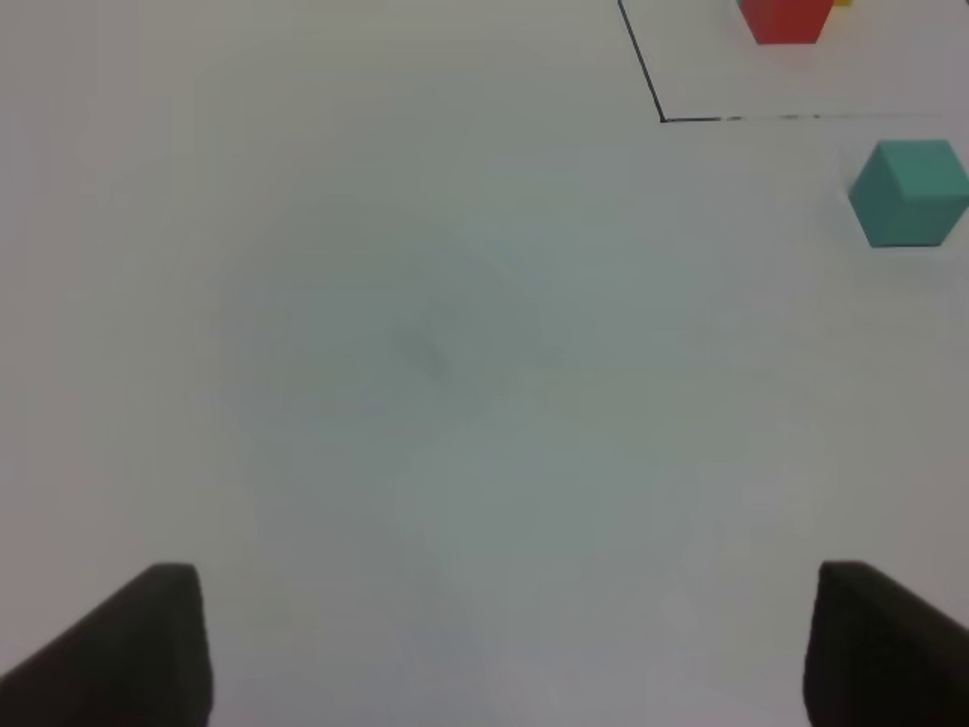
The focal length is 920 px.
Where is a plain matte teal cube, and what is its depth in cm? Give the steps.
Location: (909, 191)
Opposite edges: (908, 141), (908, 246)
Apparent span = 246 - 141 = 105 px
Actual span: about 5.1 cm
Distance from the camera = focal length * actual span / apparent span = 920 * 5.1 / 105 = 44.7 cm
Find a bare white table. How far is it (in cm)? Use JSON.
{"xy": [426, 349], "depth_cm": 41.5}
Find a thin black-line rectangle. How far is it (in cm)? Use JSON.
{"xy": [648, 78], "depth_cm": 53.8}
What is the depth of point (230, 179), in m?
0.470
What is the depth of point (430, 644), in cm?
33.7
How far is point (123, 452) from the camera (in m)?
0.376
